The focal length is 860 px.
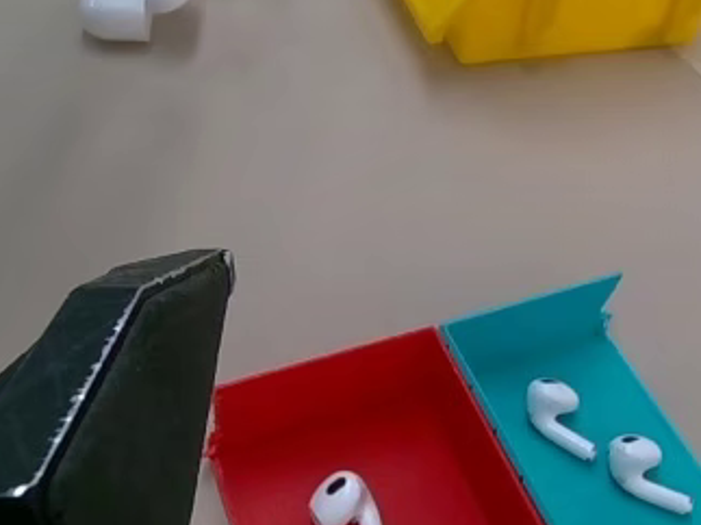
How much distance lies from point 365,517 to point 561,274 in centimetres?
12.6

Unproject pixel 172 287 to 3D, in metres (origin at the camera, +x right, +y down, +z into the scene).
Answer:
(-0.017, 0.002, 0.084)

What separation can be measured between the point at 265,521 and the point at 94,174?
6.30 inches

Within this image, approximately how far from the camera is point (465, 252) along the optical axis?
32.5 centimetres

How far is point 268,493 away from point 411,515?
0.137 ft

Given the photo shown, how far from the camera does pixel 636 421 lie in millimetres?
276

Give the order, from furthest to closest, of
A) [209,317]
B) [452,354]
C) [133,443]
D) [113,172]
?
[113,172], [452,354], [209,317], [133,443]

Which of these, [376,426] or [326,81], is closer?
[376,426]

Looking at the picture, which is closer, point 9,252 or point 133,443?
point 133,443

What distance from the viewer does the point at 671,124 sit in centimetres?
38.8

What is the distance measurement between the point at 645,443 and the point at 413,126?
175 millimetres

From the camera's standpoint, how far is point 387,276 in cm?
31.3

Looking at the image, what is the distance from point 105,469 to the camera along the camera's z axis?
6.6cm

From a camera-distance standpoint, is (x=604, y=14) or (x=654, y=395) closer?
(x=654, y=395)

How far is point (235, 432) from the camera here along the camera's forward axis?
256 millimetres

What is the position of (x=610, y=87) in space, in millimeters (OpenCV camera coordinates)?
(127, -85, 404)

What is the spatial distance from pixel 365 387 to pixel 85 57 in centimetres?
21.8

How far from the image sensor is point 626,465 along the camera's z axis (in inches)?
10.13

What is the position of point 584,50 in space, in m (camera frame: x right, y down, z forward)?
(0.118, -0.107, 0.420)

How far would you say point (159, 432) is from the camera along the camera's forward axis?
78 mm

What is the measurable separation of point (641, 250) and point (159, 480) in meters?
0.286

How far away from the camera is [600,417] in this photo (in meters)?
0.277

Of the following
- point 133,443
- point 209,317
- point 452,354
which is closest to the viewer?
point 133,443
